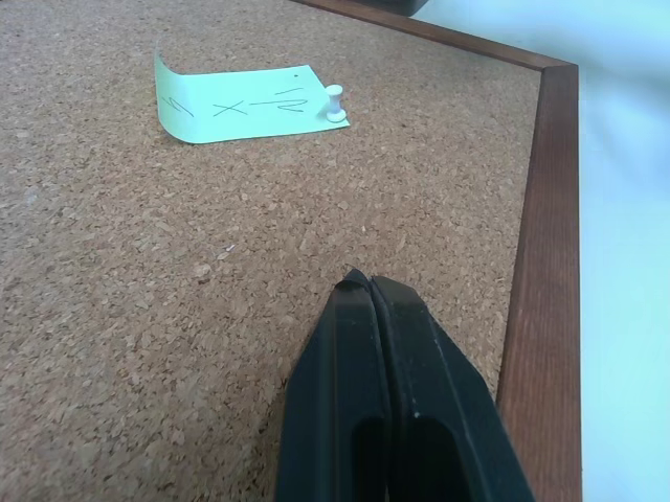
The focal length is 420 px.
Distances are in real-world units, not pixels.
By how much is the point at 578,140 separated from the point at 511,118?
1.13 inches

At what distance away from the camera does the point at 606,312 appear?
0.120m

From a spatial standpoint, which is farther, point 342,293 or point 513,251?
point 513,251

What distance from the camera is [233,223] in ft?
0.391

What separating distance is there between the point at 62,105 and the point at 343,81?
0.111 meters

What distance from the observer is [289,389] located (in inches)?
2.76

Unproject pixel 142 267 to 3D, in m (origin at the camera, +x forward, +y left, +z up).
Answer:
(0.105, 0.049, -0.003)

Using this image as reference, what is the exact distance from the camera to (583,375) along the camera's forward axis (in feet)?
0.344

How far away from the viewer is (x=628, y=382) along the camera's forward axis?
0.346ft

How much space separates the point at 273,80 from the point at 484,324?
5.25 inches

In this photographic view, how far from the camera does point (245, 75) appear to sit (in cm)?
17.7

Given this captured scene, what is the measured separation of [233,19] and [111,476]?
0.217 meters

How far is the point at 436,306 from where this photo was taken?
0.109 m

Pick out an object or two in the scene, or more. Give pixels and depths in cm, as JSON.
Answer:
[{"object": "white pushpin", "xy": [333, 104], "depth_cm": 15.5}]

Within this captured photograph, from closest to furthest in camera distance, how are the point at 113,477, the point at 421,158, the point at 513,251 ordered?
the point at 113,477
the point at 513,251
the point at 421,158

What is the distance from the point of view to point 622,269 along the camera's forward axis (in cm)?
13.2

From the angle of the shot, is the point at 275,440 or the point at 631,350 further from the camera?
the point at 631,350

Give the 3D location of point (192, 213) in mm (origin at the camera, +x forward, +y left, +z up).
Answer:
(119, 41, 12)
